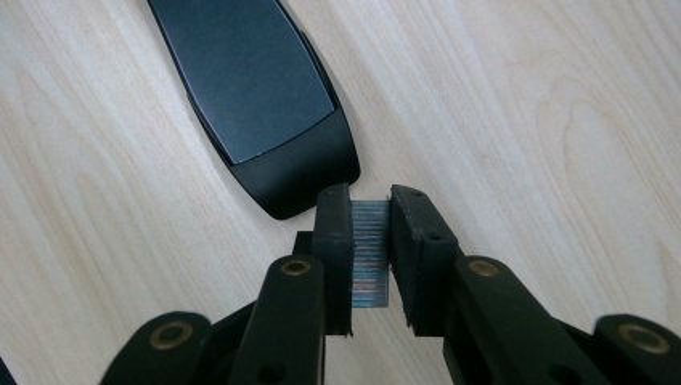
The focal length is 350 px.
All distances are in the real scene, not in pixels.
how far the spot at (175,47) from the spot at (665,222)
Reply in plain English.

The actual distance between the spot at (175,47) and the spot at (665,222) is close to 21.0 cm.

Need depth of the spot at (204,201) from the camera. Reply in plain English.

The spot at (204,201) is at a depth of 14.2 cm.

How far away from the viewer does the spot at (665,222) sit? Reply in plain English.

In camera coordinates, the spot at (665,222) has a depth of 14.6 cm.

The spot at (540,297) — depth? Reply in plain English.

In camera coordinates, the spot at (540,297) has a depth of 14.5 cm.

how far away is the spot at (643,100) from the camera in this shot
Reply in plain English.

The camera sees the spot at (643,100) at a depth of 14.7 cm.

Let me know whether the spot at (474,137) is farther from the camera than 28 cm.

no

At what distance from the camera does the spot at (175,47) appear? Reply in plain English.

The spot at (175,47) is at a depth of 12.9 cm.

